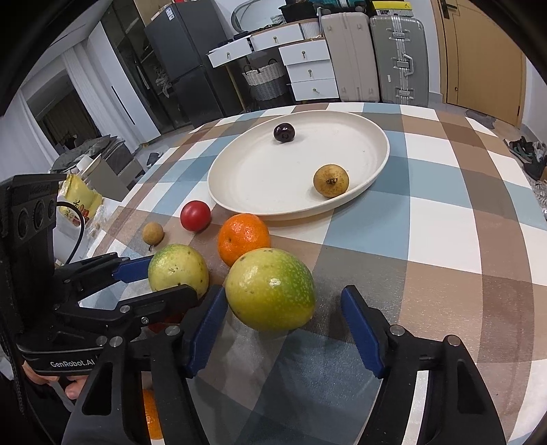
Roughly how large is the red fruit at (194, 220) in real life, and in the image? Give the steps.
Physical size ≈ 3.2 cm
Edges: (190, 232), (201, 201)
Size in pixels = √((201 - 190)² + (232 - 201)²) = 33 px
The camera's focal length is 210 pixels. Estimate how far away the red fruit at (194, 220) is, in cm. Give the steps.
Distance from the camera = focal length · physical size / size in pixels = 210 · 3.2 / 33 = 20.4 cm
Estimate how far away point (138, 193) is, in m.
0.337
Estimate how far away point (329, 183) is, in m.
0.160
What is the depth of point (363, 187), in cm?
14.3
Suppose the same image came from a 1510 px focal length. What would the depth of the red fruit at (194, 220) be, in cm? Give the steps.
Distance from the camera = focal length · physical size / size in pixels = 1510 · 3.2 / 33 = 146.4 cm
